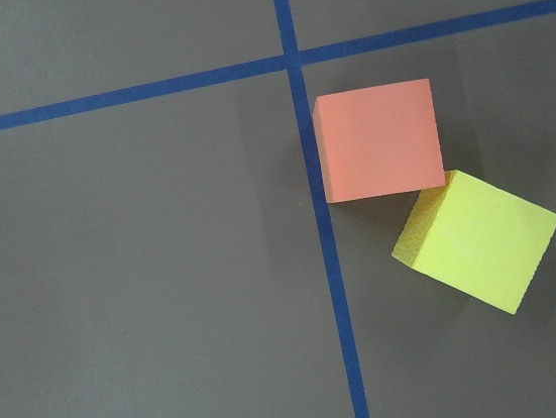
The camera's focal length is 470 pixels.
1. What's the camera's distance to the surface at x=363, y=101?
9.9 in
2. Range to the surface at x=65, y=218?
13.1 in
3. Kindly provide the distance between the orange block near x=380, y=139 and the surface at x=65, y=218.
8.9 in
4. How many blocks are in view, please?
There are two blocks.
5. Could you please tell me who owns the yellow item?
Sorry, the photo can't tell me that.
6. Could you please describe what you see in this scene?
A salmon-coloured block and a yellow block sit close together on a plain grey surface, towards the right side of the view. Blue lines cross the surface, meeting near the top.
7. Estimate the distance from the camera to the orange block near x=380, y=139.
9.9 in
